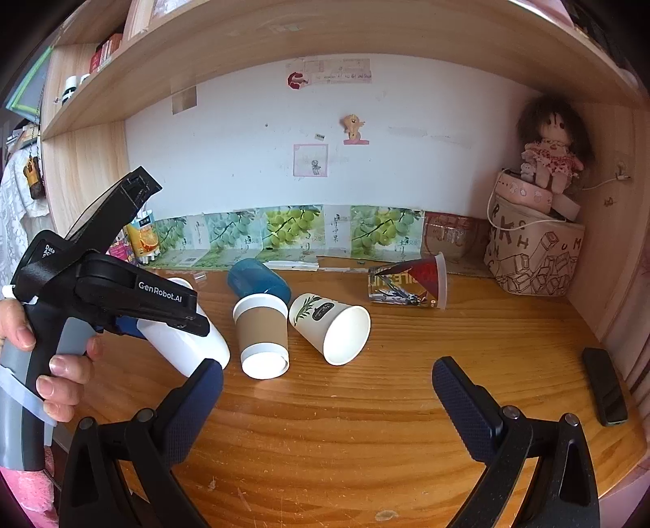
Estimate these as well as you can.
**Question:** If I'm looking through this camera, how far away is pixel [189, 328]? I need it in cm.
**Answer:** 18.1

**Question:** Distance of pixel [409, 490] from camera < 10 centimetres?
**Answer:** nope

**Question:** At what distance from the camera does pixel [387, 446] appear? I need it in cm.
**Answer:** 19.8

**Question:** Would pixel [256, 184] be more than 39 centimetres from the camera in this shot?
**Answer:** yep

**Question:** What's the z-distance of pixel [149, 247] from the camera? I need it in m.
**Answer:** 0.543

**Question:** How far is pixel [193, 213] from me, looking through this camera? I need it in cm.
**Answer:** 55.9

